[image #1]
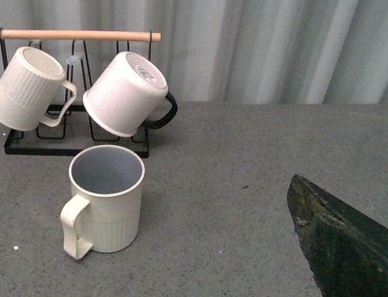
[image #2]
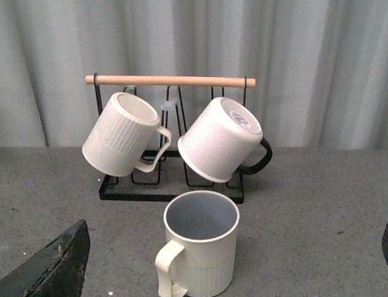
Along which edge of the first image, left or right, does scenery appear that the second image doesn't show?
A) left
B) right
B)
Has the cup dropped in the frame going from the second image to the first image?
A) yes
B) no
B)
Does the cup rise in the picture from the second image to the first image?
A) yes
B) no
A)
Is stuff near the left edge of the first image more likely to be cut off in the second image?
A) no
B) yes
A)
